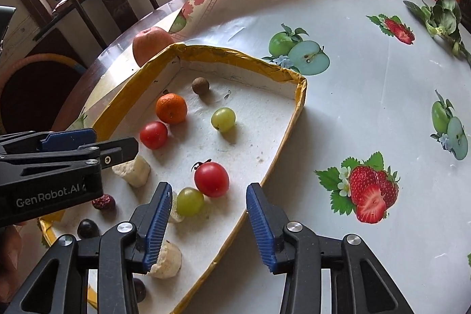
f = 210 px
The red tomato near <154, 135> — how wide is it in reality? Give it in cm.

3.1 cm

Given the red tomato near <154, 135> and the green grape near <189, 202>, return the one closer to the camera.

The green grape

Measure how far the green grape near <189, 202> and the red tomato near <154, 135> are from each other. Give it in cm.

8.6 cm

